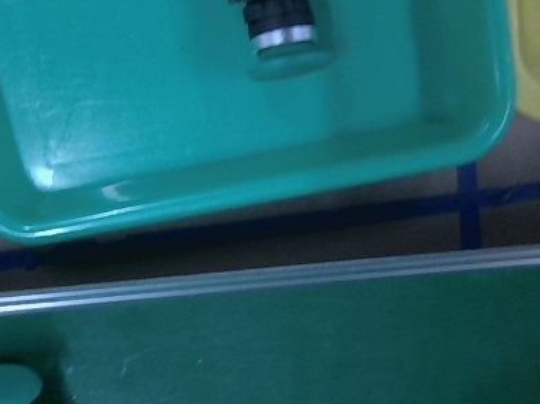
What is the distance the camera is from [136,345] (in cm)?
25.9

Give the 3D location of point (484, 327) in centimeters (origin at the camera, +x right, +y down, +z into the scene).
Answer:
(8.8, 5.2, 26.6)

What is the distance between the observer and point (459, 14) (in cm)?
29.4

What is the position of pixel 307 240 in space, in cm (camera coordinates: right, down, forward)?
(1.9, 2.0, 32.5)

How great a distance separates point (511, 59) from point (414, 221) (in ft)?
0.29

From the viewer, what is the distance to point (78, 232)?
0.29m

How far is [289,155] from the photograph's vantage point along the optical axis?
0.999 feet

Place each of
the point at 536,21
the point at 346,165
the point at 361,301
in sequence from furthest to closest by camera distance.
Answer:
1. the point at 536,21
2. the point at 346,165
3. the point at 361,301

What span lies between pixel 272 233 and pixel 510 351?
4.83 inches

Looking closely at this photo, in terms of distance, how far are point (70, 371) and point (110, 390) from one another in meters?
0.02

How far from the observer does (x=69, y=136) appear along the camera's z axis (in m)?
0.31

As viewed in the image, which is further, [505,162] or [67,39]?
[505,162]

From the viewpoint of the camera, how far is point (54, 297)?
258mm

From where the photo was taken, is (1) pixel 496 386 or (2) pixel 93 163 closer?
(1) pixel 496 386

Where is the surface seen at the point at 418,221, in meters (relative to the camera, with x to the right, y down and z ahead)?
(0.075, 0.010, 0.327)

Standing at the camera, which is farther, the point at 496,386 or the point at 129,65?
the point at 129,65

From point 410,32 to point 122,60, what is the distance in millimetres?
135

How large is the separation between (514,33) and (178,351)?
197 mm

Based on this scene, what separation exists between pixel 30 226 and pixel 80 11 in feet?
0.34

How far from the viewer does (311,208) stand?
0.32 m

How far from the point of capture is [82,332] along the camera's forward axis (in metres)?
0.26

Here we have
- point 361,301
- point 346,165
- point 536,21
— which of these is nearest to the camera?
point 361,301

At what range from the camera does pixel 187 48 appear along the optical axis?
0.30 m
